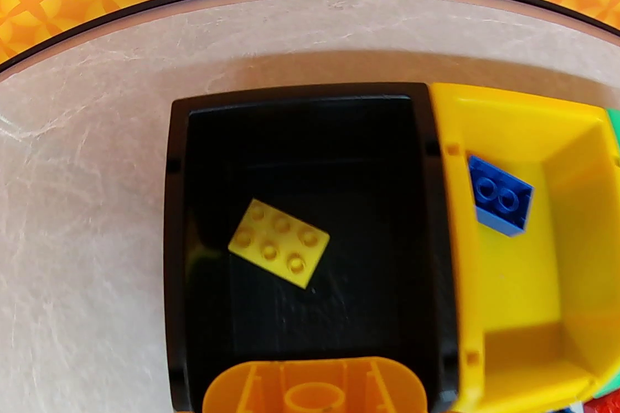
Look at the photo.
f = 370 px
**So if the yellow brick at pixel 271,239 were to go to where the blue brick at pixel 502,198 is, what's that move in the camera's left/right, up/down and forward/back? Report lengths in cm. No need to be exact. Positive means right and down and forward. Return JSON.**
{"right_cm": 14, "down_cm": -3, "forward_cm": 0}

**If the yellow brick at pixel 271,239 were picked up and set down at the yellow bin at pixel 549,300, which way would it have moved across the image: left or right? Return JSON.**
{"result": "right"}

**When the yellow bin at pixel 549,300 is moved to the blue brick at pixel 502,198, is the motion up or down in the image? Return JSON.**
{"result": "up"}

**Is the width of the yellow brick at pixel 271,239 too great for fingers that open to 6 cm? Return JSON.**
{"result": false}

